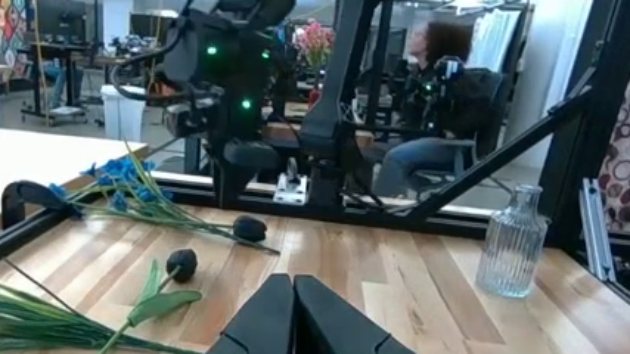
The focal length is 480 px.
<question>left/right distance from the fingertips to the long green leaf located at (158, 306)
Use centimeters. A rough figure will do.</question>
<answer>That's 10 cm left.</answer>
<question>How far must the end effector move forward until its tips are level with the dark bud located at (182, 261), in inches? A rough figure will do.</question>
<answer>Roughly 15 in ahead of the tips.</answer>
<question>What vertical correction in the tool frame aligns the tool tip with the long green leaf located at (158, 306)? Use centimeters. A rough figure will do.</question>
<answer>Go 18 cm down.</answer>
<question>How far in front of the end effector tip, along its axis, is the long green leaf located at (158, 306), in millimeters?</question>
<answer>299 mm or so.</answer>
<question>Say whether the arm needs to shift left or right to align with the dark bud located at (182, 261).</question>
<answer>Left, no doubt.</answer>
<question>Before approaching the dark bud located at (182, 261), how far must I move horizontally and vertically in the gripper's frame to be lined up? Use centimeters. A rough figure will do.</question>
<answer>It's 9 cm left and 17 cm down in the gripper's frame.</answer>
